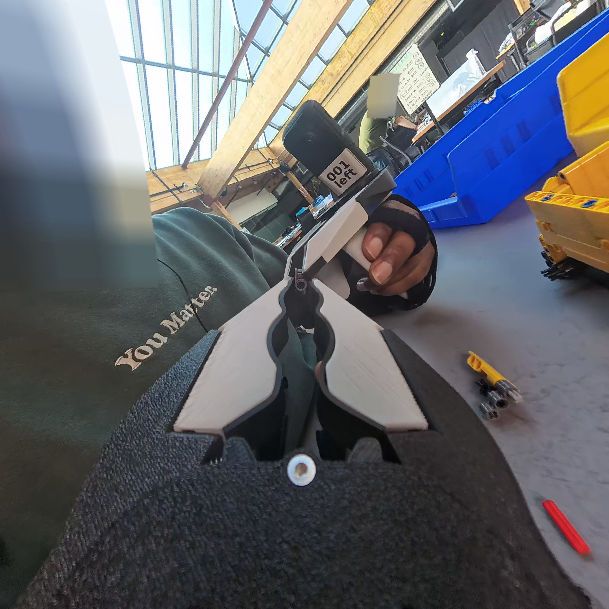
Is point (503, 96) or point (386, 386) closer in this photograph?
point (386, 386)

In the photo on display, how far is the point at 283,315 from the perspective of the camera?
0.338ft

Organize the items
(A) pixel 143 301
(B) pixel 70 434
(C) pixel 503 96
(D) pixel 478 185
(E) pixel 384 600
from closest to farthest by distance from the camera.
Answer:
1. (E) pixel 384 600
2. (B) pixel 70 434
3. (A) pixel 143 301
4. (D) pixel 478 185
5. (C) pixel 503 96

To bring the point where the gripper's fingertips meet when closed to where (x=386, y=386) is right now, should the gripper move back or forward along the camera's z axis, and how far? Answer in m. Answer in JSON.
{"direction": "back", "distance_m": 0.079}

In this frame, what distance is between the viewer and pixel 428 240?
0.201 metres

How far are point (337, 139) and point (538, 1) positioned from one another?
4.616 meters

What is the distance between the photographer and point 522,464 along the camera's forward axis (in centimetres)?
12.2

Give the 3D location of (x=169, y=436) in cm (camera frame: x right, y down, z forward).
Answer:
(-3.2, 3.2, 6.1)

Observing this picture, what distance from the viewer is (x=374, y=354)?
0.278ft

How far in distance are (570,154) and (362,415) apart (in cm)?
45.2

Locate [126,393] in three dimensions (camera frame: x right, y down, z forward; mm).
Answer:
(-137, 69, 197)

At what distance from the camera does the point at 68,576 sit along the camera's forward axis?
4.2 centimetres

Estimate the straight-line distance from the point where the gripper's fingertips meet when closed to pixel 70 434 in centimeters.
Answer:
18.6

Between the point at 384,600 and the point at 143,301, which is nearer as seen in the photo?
the point at 384,600

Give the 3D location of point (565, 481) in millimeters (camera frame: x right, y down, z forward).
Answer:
(110, 75, 108)

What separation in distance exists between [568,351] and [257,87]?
614.9cm

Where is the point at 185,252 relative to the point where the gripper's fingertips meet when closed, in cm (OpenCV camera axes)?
(-13.7, -4.5, 13.9)

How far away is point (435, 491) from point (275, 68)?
19.962ft

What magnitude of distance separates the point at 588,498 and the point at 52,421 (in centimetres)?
28.6

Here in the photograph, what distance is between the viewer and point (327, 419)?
0.074 m

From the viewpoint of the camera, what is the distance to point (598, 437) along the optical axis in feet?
0.364

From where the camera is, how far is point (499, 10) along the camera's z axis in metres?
4.624

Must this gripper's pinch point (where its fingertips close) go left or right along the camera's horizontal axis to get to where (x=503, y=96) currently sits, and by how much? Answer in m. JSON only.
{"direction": "right", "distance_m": 0.360}

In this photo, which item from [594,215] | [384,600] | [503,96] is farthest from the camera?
[503,96]

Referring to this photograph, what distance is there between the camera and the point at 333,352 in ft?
0.280

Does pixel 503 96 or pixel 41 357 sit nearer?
pixel 41 357

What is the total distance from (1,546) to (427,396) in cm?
24.0
